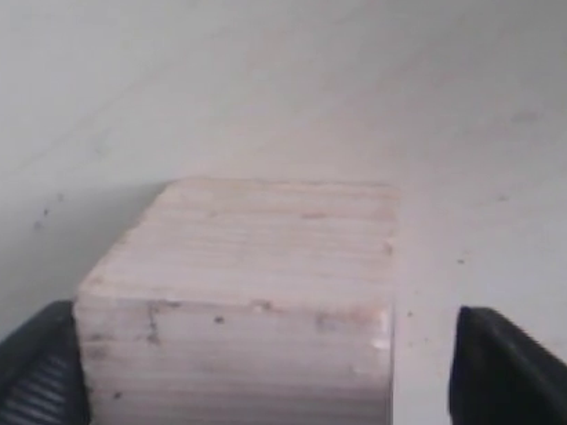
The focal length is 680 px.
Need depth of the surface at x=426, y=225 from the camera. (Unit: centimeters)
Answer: 14.7 centimeters
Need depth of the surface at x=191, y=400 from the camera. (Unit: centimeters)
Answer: 10.8 centimeters
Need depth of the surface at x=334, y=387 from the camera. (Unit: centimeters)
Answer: 10.1 centimeters
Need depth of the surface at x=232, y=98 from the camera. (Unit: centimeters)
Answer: 14.3 centimeters
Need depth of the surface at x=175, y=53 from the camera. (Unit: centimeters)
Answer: 14.1 centimeters
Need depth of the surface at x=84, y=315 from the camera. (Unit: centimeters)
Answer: 10.4 centimeters
